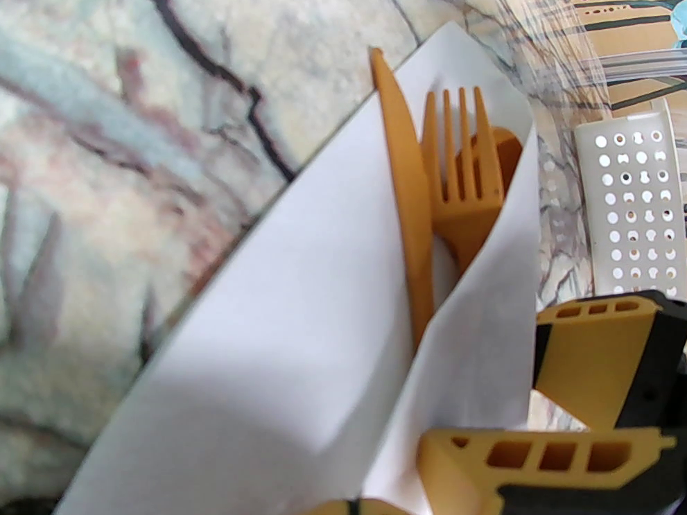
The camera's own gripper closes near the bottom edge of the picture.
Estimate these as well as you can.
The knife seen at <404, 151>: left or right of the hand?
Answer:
Right, as far as I can tell.
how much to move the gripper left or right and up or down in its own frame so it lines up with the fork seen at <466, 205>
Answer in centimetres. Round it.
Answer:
You'd move 4 centimetres right and 5 centimetres up.
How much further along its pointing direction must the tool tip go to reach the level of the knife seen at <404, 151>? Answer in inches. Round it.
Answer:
I'd say 2 inches.
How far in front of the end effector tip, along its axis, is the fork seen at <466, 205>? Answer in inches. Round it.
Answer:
2 inches along the approach axis.
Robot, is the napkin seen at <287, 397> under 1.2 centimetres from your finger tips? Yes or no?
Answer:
No.
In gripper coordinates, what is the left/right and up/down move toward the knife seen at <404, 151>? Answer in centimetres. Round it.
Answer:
You'd move 2 centimetres right and 6 centimetres up.
